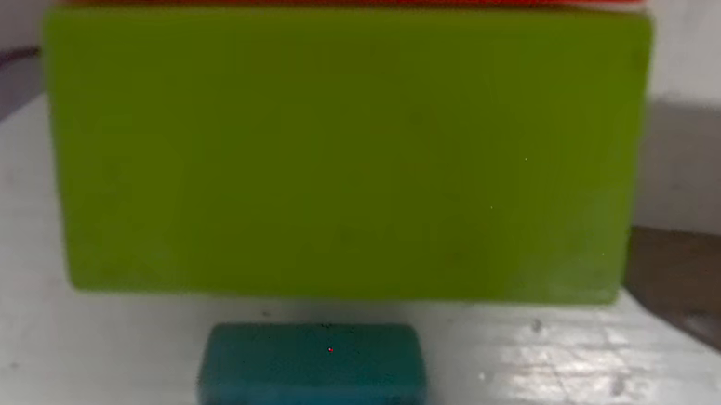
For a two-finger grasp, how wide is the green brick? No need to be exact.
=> 0.03m
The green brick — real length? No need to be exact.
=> 0.06m
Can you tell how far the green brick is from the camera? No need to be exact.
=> 0.06m
